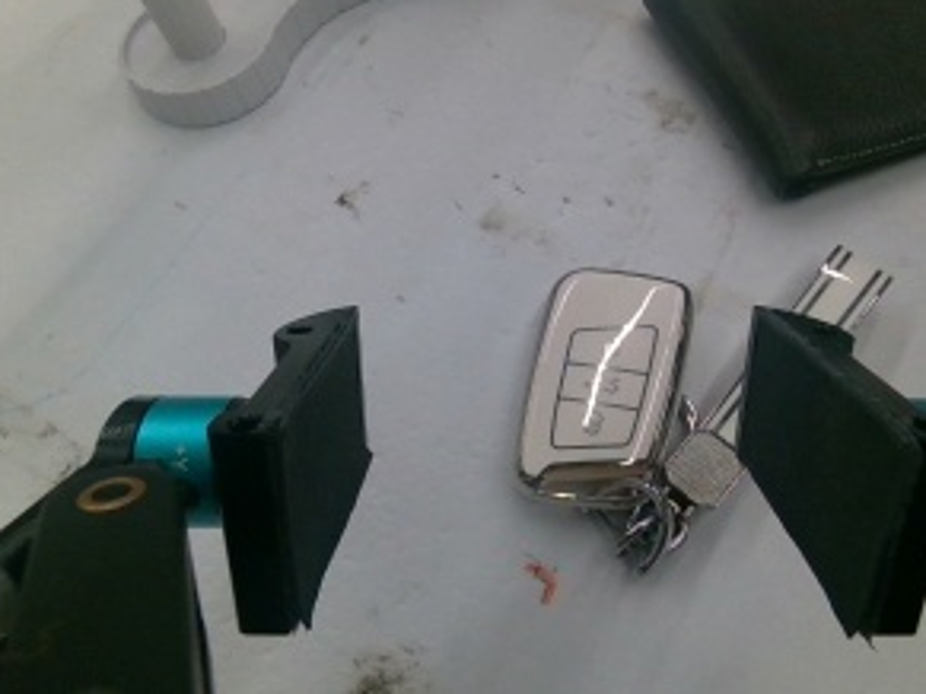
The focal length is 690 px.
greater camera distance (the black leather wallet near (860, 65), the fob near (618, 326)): black leather wallet
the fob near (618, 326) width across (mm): 36
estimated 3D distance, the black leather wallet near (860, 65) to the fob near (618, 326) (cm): 12
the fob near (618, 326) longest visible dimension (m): 0.06
